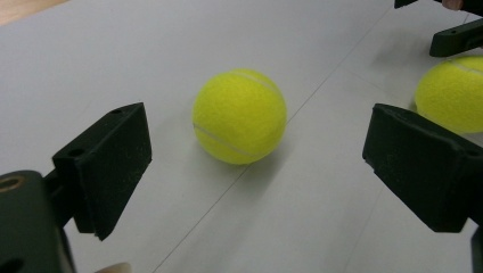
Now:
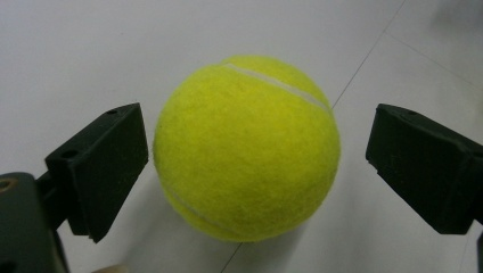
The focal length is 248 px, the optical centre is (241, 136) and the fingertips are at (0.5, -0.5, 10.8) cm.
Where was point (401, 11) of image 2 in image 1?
[352, 53]
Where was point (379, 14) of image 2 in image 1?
[336, 54]
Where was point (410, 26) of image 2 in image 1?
[358, 62]
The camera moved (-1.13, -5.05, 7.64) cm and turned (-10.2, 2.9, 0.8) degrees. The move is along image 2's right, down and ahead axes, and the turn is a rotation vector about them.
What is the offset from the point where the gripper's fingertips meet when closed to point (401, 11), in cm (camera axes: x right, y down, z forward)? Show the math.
In image 1: (352, 53)
Lens distortion: small
Without the rotation = (352, 53) rotated by (10.2, -2.9, -0.8) degrees = (344, 1)
Parallax in x = 344 − 401 = -57 px
Pixels from centre = 344 − 241 = 103 px
Depth = (focal length × move right − pixels from centre × move ahead) ÷ parallax = (248 × (-1.13) − 103 × 7.64) ÷ (-57) = (-280.24 − 786.92) ÷ (-57) = -1067.16 ÷ (-57) = 18.7 cm
Right of the camera ≈ 12.2 cm
Down from the camera ≈ -9.5 cm
From the fingertips = (right, down, depth) − fingertips = (12.2, -9.5, 18.7) − (0.5, -0.5, 10.8) = (11.7, -9.0, 7.9) cm
Would the fingertips close on that exact spot? no
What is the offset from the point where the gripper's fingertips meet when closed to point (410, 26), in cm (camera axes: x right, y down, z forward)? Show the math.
In image 1: (358, 62)
Lens distortion: small
Without the rotation = (358, 62) rotated by (10.2, -2.9, -0.8) degrees = (349, 11)
Parallax in x = 349 − 410 = -61 px
Pixels from centre = 349 − 241 = 108 px
Depth = (focal length × move right − pixels from centre × move ahead) ÷ parallax = (248 × (-1.13) − 108 × 7.64) ÷ (-61) = (-280.24 − 825.12) ÷ (-61) = -1105.36 ÷ (-61) = 18.1 cm
Right of the camera ≈ 12.5 cm
Down from the camera ≈ -8.1 cm
From the fingertips = (right, down, depth) − fingertips = (12.5, -8.1, 18.1) − (0.5, -0.5, 10.8) = (12.0, -7.6, 7.3) cm
Would the fingertips close on that exact spot? no
